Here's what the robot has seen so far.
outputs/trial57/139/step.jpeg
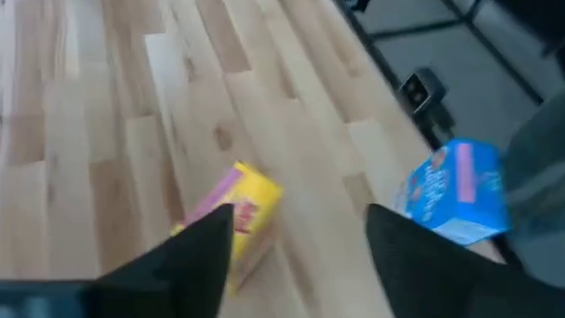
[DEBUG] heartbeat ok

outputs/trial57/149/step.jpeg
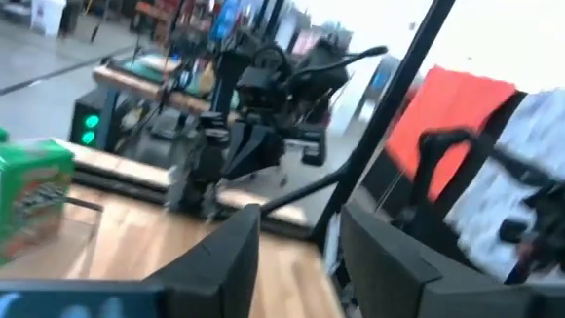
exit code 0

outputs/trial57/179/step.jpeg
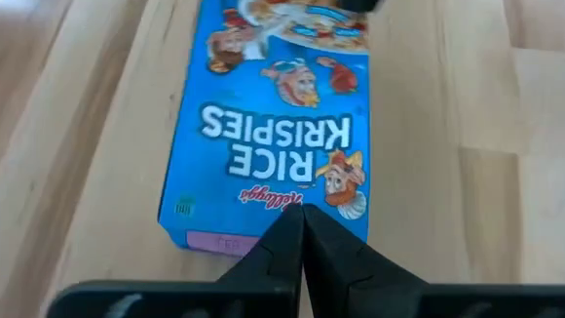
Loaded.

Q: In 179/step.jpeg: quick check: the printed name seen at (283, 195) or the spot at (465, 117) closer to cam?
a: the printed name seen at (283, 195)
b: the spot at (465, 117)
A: a
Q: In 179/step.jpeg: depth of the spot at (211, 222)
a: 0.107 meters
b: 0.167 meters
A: a
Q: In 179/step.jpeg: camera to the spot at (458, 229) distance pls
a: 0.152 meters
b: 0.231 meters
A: a
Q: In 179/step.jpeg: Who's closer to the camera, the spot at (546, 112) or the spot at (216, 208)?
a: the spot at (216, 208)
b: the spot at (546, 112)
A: a
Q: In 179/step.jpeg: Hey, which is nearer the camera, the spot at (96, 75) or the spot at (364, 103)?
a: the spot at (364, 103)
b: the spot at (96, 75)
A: a
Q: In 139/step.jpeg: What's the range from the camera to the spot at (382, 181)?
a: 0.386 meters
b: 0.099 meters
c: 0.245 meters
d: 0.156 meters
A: a
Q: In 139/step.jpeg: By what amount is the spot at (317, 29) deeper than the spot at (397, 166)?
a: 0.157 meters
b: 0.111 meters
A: b
